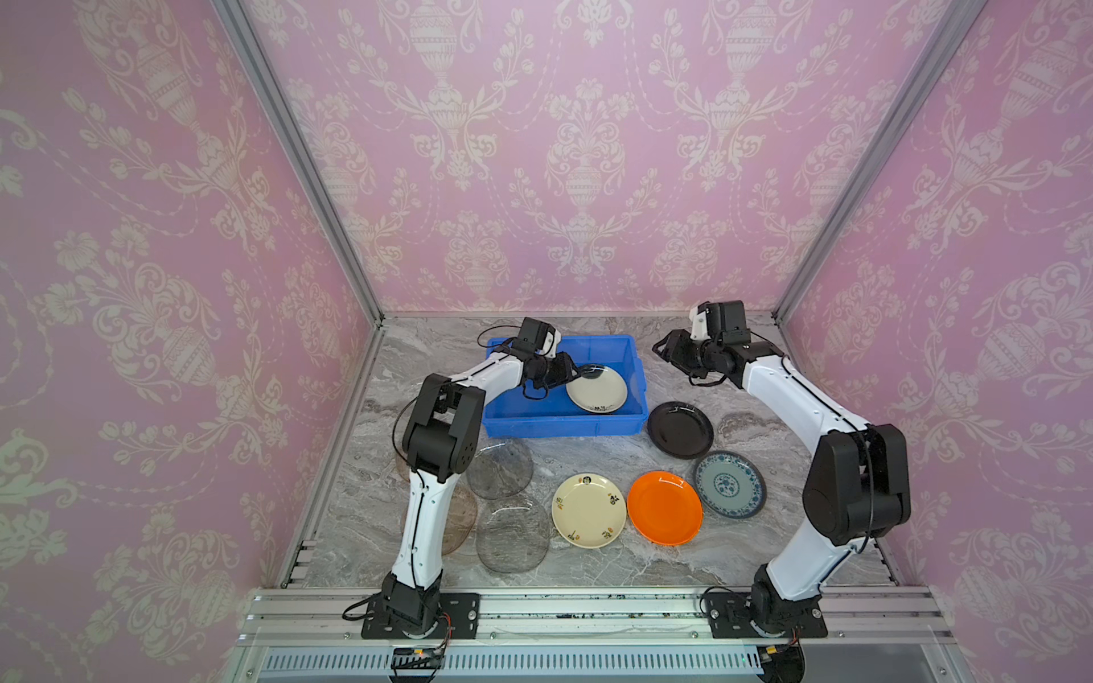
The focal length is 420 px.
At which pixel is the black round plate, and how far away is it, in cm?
(681, 430), 96.4 cm
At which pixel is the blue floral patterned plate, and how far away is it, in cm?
(729, 484), 91.0 cm
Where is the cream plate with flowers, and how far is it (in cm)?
(588, 510), 87.3 cm
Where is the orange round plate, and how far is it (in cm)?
(665, 509), 86.5 cm
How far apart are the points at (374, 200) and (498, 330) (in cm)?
43.5
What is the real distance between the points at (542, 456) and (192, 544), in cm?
61.3
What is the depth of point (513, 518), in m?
0.869
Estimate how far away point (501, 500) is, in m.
0.888
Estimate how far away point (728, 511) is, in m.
0.865
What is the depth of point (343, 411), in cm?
109.4
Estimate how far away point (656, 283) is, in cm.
118.6
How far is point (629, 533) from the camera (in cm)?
85.0
